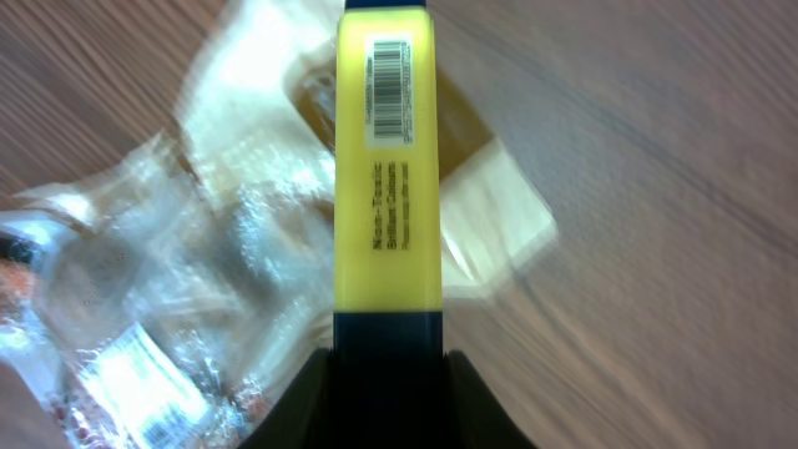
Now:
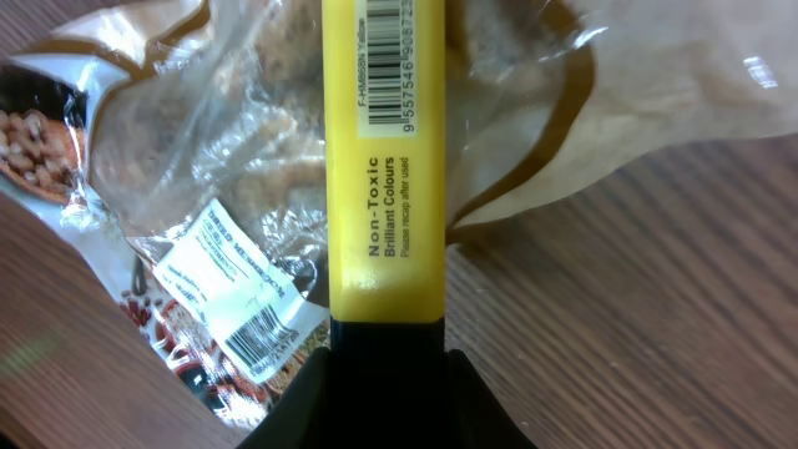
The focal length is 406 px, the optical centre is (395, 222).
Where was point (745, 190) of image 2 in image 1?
[473, 316]
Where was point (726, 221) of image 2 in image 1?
[467, 333]
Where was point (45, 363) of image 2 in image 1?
out of view
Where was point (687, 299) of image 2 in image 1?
hidden
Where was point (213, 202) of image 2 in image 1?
[139, 325]
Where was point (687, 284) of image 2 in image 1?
hidden
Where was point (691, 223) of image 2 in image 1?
[450, 334]
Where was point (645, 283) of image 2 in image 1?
hidden
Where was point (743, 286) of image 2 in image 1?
[480, 369]
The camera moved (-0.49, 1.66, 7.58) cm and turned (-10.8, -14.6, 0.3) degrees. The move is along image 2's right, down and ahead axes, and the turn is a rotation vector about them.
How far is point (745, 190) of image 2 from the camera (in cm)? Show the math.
Match in image 1: (473, 316)
Lens distortion: small
Without the rotation = (473, 316) rotated by (10.8, 14.6, -0.3) degrees = (585, 241)
Parallax in x = 585 - 745 = -160 px
Pixels from centre = 585 - 395 = 190 px
Depth = (focal length × move right - pixels from centre × move ahead) / parallax = (406 × (-0.49) - 190 × 7.58) / (-160) = (-198.94 - 1440.2) / (-160) = -1639.14 / (-160) = 10.2 cm
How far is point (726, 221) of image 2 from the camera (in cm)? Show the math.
Match in image 1: (467, 333)
Lens distortion: small
Without the rotation = (467, 333) rotated by (10.8, 14.6, -0.3) degrees = (577, 258)
Parallax in x = 577 - 726 = -149 px
Pixels from centre = 577 - 395 = 182 px
Depth = (focal length × move right - pixels from centre × move ahead) / parallax = (406 × (-0.49) - 182 × 7.58) / (-149) = (-198.94 - 1379.56) / (-149) = -1578.5 / (-149) = 10.6 cm
